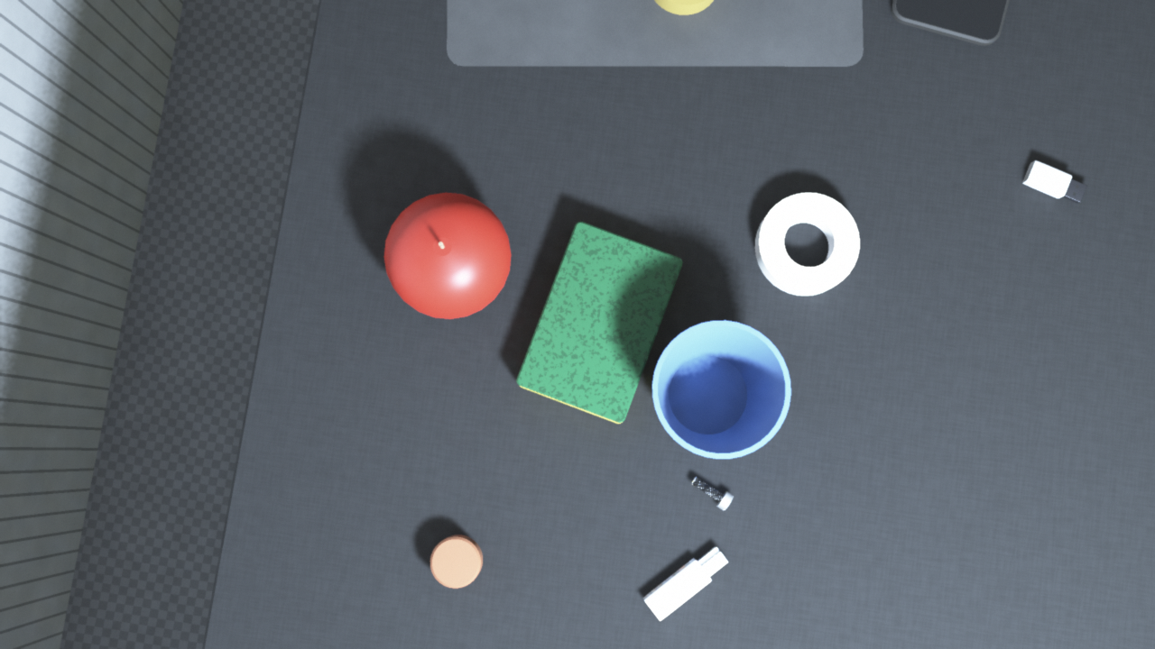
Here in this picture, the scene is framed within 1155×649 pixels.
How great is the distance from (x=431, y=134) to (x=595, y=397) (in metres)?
0.202

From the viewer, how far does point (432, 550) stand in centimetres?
81.2

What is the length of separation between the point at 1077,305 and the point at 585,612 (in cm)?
37.0

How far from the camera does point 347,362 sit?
823mm

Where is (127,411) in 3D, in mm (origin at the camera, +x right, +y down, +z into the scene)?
(-511, 99, 1473)

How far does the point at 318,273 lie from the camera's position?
82.9 cm

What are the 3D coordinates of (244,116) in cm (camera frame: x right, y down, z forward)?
(-38.8, -24.2, 150.8)

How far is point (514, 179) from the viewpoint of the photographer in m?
0.836

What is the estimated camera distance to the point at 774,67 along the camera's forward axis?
84.4 cm

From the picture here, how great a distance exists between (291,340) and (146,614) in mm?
763

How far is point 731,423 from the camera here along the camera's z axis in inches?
32.17

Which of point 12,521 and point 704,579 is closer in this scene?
point 704,579

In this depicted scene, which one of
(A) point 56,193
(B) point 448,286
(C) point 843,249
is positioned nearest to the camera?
(B) point 448,286

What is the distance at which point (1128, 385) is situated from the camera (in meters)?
0.825

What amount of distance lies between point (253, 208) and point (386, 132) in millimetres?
706

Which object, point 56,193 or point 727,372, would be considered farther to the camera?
point 56,193

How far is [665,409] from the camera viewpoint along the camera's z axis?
2.535ft

